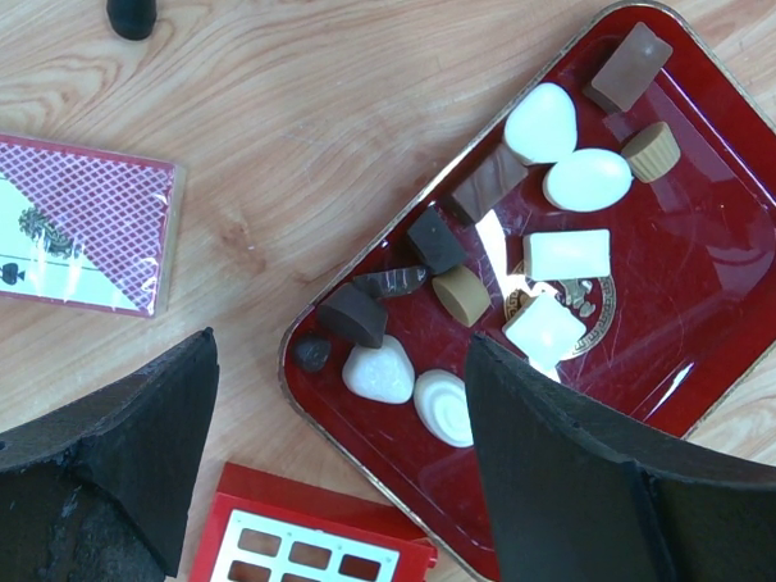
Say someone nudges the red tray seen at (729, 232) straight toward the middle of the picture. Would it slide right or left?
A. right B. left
B
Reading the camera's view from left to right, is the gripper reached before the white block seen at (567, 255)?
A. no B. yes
B
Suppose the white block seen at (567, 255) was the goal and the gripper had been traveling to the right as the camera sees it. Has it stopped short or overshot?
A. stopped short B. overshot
A
